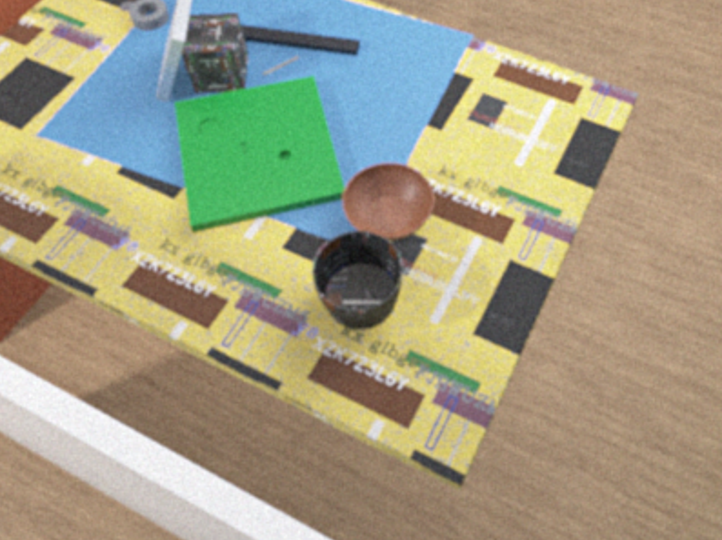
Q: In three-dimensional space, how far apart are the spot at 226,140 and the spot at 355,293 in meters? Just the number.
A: 0.298
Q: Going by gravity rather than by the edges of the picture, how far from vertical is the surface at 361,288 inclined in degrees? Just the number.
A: 90
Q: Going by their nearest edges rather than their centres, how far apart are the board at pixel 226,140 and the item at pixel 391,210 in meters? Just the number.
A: 0.013
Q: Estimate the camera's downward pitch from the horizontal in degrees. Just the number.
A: 60
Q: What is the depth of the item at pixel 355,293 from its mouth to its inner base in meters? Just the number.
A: 0.062
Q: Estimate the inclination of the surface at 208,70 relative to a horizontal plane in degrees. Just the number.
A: 90
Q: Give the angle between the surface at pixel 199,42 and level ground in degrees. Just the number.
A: 1
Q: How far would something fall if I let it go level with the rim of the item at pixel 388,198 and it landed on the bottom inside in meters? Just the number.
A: 0.033
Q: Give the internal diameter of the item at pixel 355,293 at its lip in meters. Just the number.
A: 0.101
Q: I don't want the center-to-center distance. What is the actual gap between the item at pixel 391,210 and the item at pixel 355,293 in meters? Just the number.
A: 0.016
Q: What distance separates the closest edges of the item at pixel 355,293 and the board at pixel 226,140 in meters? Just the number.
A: 0.101
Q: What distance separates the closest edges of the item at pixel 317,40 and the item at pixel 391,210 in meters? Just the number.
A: 0.243
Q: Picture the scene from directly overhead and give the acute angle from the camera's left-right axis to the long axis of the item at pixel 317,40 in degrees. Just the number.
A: 13
